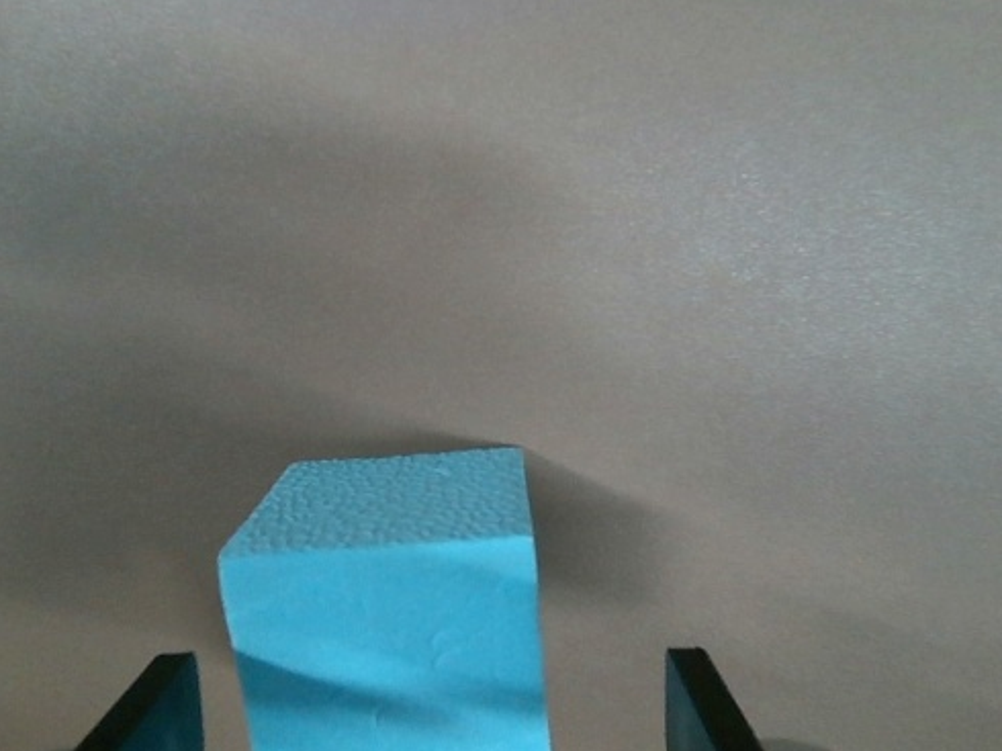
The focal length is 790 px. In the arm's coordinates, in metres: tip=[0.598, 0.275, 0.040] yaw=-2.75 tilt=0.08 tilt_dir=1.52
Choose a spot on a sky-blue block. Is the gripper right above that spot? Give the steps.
Sky-blue block: pixel (391, 678)
Where the gripper would land: (435, 661)
Offset right in the picture: about -0.006 m
Offset up in the picture: about 0.010 m (measured in the arm's xy plane; from this camera angle, the point appears below the landing spot)
Picture right, in the arm's axes = (cos(yaw), sin(yaw)) = (cos(-2.75), sin(-2.75)) = (-0.924, -0.382)
Picture up, in the arm's axes = (-sin(yaw), cos(yaw)) = (0.382, -0.924)
Move = offset right * picture right + offset up * picture up = -0.006 * (-0.924, -0.382) + 0.010 * (0.382, -0.924) = (0.009, -0.007) m
Target = tip + move = (0.598, 0.275) + (0.009, -0.007) = (0.607, 0.268) m
Distance to move = sqrt(0.009^2 + (-0.007)^2) = 0.011 m
Lined up (within 0.02 m)? 0.011 < 0.02, so yes
